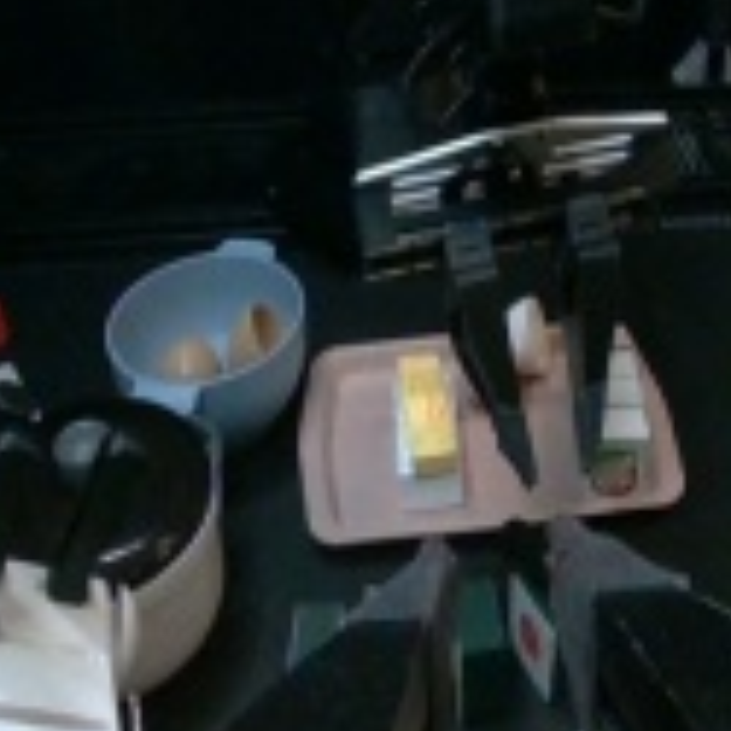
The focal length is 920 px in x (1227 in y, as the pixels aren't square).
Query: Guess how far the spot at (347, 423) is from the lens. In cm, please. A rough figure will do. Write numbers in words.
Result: fifty-five centimetres
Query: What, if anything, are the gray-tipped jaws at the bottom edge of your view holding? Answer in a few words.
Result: Nothing that can be seen.
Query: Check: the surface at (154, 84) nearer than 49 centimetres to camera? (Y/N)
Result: N
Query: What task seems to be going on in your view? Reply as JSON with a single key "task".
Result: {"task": "picking up or placing items on a tray on a dark surface"}
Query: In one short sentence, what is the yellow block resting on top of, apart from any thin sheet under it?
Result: The yellow block is on the pink tray.
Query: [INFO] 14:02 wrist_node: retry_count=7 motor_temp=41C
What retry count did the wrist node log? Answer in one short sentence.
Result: The wrist node logged a retry count of 7.
